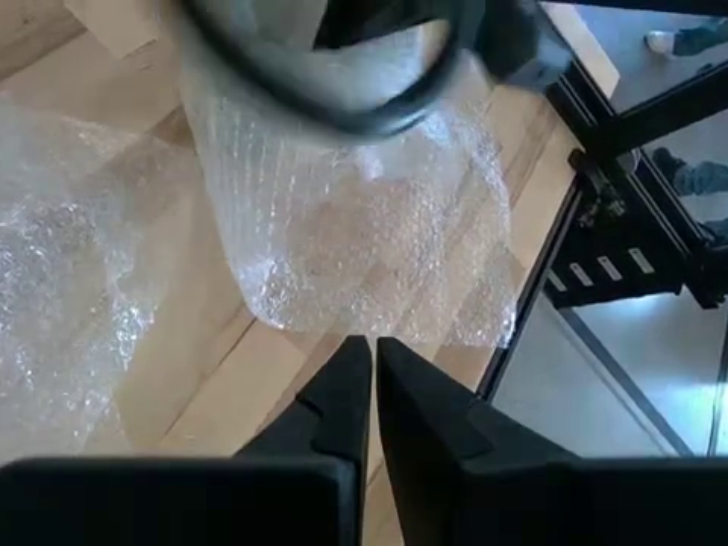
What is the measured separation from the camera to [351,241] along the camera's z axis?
37.7 centimetres

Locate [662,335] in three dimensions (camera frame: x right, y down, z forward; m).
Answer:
(1.244, 0.265, 2.124)

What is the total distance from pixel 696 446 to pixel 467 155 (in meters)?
2.19

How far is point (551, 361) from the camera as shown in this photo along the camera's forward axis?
66.03 inches

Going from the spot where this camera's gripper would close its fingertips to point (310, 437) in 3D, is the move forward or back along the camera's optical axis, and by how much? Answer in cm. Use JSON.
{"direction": "back", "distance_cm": 4.7}

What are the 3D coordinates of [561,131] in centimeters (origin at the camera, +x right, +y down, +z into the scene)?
(22.7, -16.3, 58.2)

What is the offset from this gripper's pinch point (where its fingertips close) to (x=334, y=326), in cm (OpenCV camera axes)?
(-2.4, 1.9, 24.2)

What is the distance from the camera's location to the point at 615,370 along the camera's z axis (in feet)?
6.14

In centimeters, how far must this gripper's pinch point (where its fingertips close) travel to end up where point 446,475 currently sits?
4.9

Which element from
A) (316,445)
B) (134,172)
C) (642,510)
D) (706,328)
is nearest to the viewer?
(642,510)

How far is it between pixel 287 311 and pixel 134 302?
0.10 metres

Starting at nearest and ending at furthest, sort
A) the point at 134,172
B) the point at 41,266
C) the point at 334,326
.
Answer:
the point at 41,266 < the point at 134,172 < the point at 334,326

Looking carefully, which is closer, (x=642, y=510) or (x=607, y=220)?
(x=642, y=510)

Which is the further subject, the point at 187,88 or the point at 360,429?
the point at 187,88

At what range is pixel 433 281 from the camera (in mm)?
417

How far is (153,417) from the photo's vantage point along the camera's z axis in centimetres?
27.0

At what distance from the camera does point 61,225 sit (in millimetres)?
264

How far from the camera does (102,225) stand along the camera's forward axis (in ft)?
0.91

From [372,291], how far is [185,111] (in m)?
0.18

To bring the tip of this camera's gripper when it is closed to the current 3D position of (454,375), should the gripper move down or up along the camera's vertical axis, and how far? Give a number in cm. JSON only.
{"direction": "down", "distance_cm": 6.4}

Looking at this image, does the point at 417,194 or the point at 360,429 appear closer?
the point at 360,429

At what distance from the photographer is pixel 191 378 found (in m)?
0.29

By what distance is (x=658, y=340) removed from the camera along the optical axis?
2.10 m

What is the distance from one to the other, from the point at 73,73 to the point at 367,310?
0.815 feet

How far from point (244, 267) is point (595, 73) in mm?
539

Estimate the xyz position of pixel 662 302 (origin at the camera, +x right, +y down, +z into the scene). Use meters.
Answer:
(1.281, 0.129, 2.189)

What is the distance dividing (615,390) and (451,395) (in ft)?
6.67
